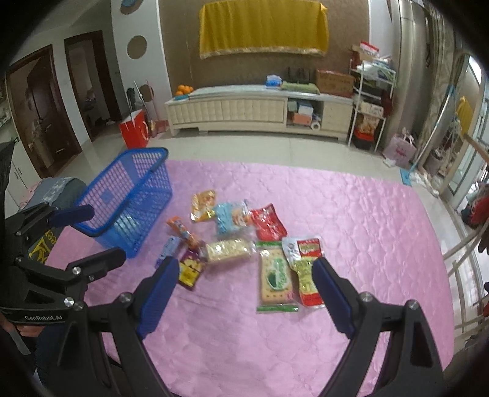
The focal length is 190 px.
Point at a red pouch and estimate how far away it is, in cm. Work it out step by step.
Location: (270, 229)
Edges: (256, 228), (280, 220)
Apparent size = √((280 - 256)² + (228 - 220)²) = 25 px
Real size ≈ 5.4 cm
Depth = focal length · real size / apparent size = 190 · 5.4 / 25 = 41.0 cm
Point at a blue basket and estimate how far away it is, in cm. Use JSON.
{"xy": [131, 192], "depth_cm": 30.6}
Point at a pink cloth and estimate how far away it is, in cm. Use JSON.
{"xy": [211, 345], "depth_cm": 23.6}
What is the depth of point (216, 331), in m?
0.253
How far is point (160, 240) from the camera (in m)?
0.382
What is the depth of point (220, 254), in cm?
33.1
